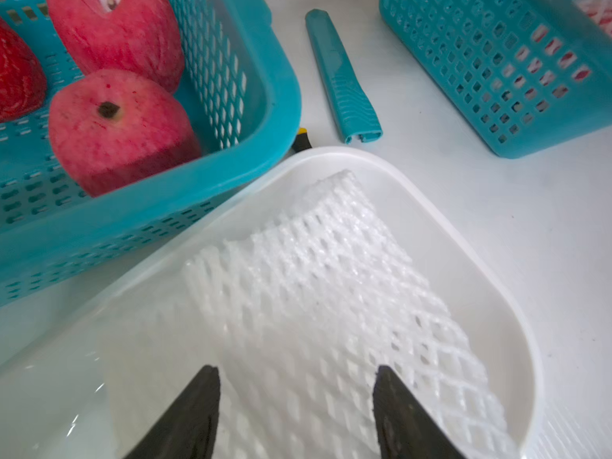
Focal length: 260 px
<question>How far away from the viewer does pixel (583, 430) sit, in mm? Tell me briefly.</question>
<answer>Pixel (583, 430) appears at a camera distance of 181 millimeters.</answer>
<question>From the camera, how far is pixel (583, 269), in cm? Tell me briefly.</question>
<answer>Pixel (583, 269) has a depth from the camera of 21.5 centimeters.</answer>
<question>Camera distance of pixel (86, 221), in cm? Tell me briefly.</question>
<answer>From the viewpoint of this photo, pixel (86, 221) is 7.9 centimeters away.</answer>
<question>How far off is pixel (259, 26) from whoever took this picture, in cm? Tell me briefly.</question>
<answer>Relative to the camera, pixel (259, 26) sits at a depth of 11.1 centimeters.</answer>
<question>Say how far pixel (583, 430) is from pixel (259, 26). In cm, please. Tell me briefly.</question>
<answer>In the real scene, pixel (583, 430) and pixel (259, 26) are separated by 29.6 centimeters, point to point.</answer>
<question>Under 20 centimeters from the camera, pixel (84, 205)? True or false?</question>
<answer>True.</answer>
